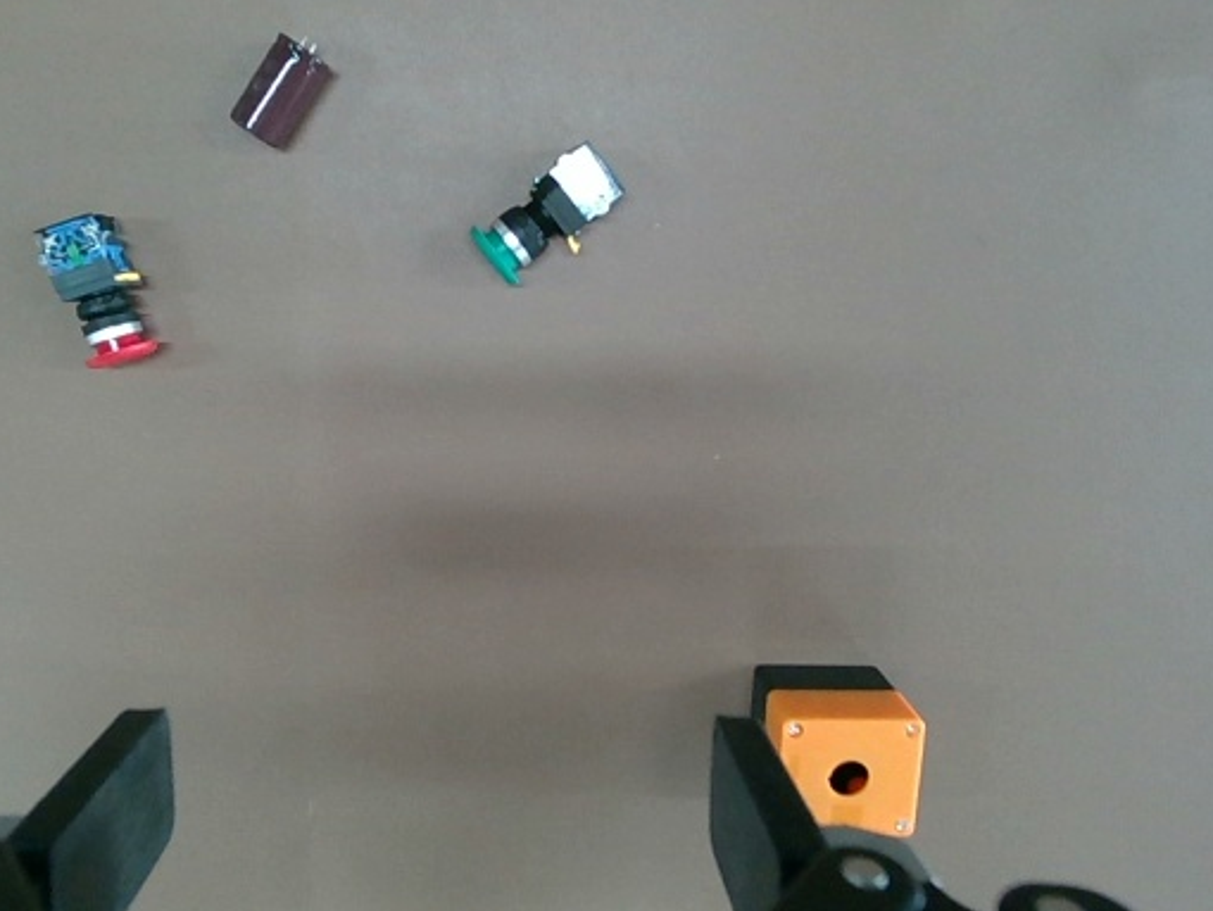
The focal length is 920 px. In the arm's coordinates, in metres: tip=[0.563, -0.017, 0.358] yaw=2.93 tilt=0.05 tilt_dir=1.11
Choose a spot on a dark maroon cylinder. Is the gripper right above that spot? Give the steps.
Dark maroon cylinder: at (279, 98)
Spot straight below the gripper: (492, 403)
Offset right in the picture ≈ -0.106 m
Offset up in the picture ≈ 0.165 m
Picture right, in the arm's axes = (cos(yaw), sin(yaw)) = (cos(2.93), sin(2.93)) = (-0.978, 0.210)
Picture up, in the arm's axes = (-sin(yaw), cos(yaw)) = (-0.210, -0.978)
Move = offset right × picture right + offset up × picture up = -0.106 × (-0.978, 0.210) + 0.165 × (-0.210, -0.978) = (0.069, -0.184) m
New position = tip + move = (0.563, -0.017) + (0.069, -0.184) = (0.632, -0.201) m
Distance to move = √(0.069² + (-0.184)²) = 0.197 m
Lined up (within 0.02 m)? 0.197 ≥ 0.02, so no
